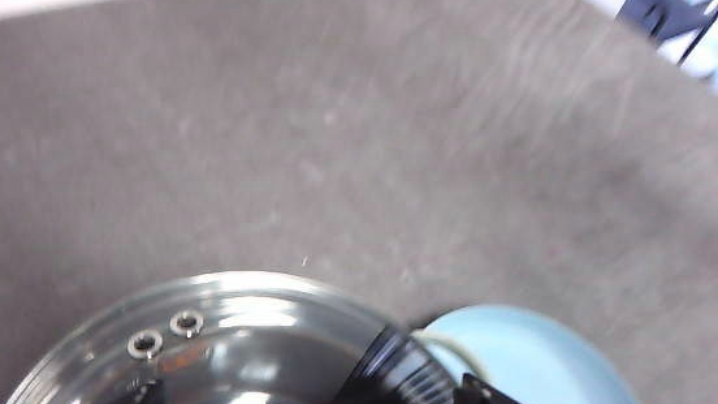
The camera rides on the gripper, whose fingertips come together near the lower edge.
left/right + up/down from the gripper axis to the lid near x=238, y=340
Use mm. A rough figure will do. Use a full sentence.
Aligning the claw with the lid near x=238, y=340 in the end effector's frame takes 40 millimetres to the left and 74 millimetres down.
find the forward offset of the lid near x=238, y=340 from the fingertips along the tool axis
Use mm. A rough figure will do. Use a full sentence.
Measured along the approach axis, the fingertips are short of the lid near x=238, y=340 by 174 millimetres.
